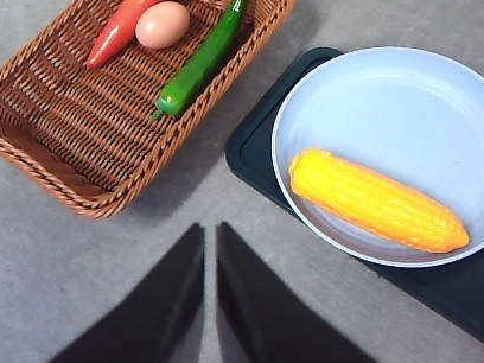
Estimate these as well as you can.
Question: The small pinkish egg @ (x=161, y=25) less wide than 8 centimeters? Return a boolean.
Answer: true

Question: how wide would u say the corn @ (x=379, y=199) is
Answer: Maybe 4.4 centimeters.

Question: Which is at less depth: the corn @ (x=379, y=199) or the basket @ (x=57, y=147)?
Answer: The corn is closer to the camera.

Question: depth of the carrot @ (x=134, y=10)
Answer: Around 54.4 centimeters.

